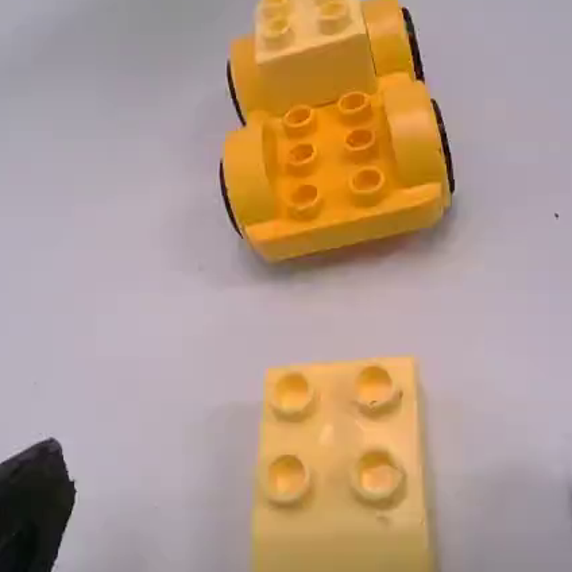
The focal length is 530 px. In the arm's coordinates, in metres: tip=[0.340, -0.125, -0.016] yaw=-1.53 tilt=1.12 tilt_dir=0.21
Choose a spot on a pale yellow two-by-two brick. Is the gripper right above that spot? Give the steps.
Pale yellow two-by-two brick: at (315, 49)
Where the gripper would land: (329, 470)
Gap right in the image ≈ 0.003 m
Gap up in the image ≈ 0.106 m
Image right, in the arm's axes = (cos(yaw), sin(yaw)) = (cos(-1.53), sin(-1.53)) = (0.041, -0.999)
Image up, in the arm's axes = (-sin(yaw), cos(yaw)) = (0.999, 0.041)
Move = gap right × image right + gap up × image up = 0.003 × (0.041, -0.999) + 0.106 × (0.999, 0.041) = (0.106, 0.001) m
New position = tip + move = (0.340, -0.125) + (0.106, 0.001) = (0.446, -0.124) m
Length of the move = √(0.106² + 0.001²) = 0.106 m
Lined up (within 0.02 m)? 0.106 ≥ 0.02, so no
